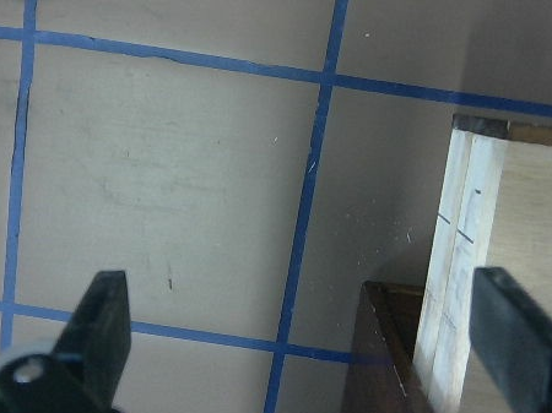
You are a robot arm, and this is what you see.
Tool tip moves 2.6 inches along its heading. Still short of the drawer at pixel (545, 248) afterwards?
Yes.
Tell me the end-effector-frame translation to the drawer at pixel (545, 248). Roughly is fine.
Right by 15 centimetres, then down by 6 centimetres, then forward by 16 centimetres.
